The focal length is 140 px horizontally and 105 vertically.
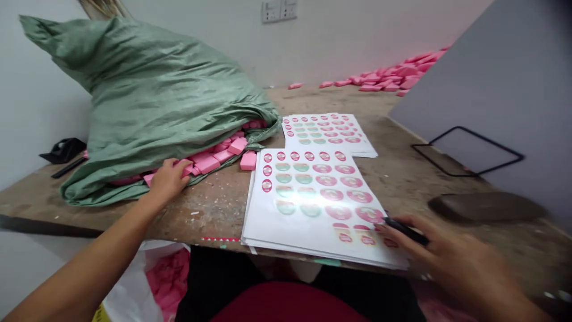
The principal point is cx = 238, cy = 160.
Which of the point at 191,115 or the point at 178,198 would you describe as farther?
the point at 191,115

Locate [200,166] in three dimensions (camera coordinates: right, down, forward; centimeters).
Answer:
(-11.1, 2.2, 40.8)

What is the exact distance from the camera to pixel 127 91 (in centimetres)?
47.5

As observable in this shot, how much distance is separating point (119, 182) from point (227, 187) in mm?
319

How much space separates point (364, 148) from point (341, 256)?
0.393m

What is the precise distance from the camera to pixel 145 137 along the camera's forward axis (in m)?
0.431

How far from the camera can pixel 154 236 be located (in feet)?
1.020

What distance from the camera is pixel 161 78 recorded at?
1.545 feet

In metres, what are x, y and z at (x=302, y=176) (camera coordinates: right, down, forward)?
(0.163, 0.051, 0.354)

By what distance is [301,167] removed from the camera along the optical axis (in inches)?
14.87

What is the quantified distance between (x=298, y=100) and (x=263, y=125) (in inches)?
18.03

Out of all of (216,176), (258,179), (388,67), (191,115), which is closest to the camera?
(258,179)

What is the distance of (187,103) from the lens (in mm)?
485

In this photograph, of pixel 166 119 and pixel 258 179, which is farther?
pixel 166 119

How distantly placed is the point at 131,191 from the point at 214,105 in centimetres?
44.0

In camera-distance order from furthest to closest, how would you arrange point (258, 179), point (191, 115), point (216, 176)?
point (191, 115) > point (216, 176) > point (258, 179)

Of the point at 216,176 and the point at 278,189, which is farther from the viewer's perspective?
the point at 216,176

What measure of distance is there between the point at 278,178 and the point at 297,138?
0.845 feet

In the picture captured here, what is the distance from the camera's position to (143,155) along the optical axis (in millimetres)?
382

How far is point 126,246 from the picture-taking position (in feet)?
0.738

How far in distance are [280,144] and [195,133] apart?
0.298 meters

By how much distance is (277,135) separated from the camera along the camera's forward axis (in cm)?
54.8

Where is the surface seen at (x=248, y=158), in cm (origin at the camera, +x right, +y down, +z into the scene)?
(3.0, -1.0, 42.8)
